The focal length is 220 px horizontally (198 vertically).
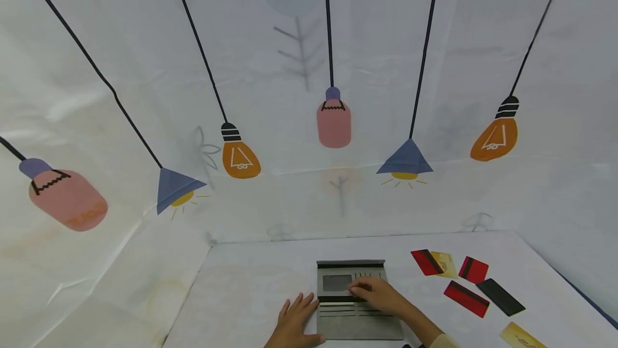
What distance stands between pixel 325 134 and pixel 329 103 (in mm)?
77

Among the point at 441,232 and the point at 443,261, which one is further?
the point at 441,232

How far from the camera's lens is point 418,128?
50.1cm

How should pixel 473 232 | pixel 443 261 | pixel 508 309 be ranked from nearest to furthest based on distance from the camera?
pixel 508 309 < pixel 443 261 < pixel 473 232

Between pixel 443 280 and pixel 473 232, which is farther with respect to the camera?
pixel 473 232

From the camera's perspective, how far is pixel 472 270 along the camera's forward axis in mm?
600

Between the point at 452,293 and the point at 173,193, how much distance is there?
2.499ft

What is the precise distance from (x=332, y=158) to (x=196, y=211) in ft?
1.439

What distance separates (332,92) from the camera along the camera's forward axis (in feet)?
1.512

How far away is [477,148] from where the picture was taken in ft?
1.740

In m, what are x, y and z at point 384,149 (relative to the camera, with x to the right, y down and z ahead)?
(0.184, -0.068, 0.539)

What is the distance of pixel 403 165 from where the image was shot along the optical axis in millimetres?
565

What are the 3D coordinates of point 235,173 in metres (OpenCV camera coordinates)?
(-0.197, -0.005, 0.594)

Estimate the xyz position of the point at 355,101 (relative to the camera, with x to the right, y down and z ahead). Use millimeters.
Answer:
(100, -174, 470)

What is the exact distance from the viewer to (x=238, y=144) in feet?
1.772

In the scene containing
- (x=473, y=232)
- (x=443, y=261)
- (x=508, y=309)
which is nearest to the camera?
(x=508, y=309)

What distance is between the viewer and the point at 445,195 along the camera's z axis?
2.047 ft

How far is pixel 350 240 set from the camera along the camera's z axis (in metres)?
0.738

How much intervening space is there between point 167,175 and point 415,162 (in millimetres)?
623

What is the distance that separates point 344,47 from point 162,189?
1.787ft

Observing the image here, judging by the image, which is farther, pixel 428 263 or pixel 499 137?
pixel 428 263

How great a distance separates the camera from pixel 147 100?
17.83 inches

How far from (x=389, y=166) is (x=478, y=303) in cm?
41.8
